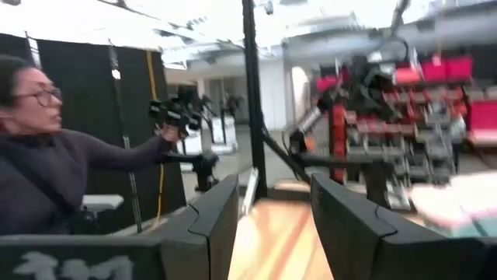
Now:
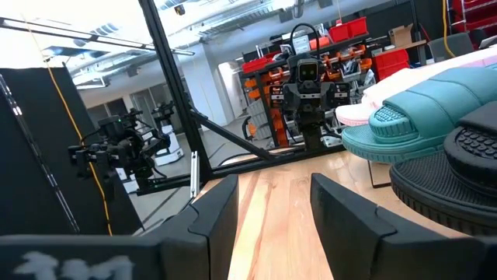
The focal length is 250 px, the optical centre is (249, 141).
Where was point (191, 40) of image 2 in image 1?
[273, 43]
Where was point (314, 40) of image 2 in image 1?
[402, 74]
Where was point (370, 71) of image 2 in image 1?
[461, 120]
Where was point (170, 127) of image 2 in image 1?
[232, 119]
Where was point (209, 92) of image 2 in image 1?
[277, 95]
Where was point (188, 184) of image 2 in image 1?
[241, 195]
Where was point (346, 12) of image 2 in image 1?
[449, 47]
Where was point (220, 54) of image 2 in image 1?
[298, 60]
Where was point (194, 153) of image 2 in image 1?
[255, 170]
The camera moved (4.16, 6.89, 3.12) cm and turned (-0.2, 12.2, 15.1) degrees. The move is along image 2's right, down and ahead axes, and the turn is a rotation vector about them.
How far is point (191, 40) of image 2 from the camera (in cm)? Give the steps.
In image 1: (273, 43)
Lens distortion: small
Corrected for the turn = (273, 43) rotated by (0.2, -12.2, -15.1) degrees = (193, 45)
Disparity in y = 45 - 40 = 5 px, too small to triangulate
Depth by eye ≈ 530.6 cm
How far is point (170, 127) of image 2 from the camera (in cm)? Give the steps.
In image 1: (232, 119)
Lens distortion: small
Corrected for the turn = (232, 119) rotated by (0.2, -12.2, -15.1) degrees = (172, 130)
Disparity in y = 130 - 127 = 3 px, too small to triangulate
Depth by eye ≈ 556.9 cm
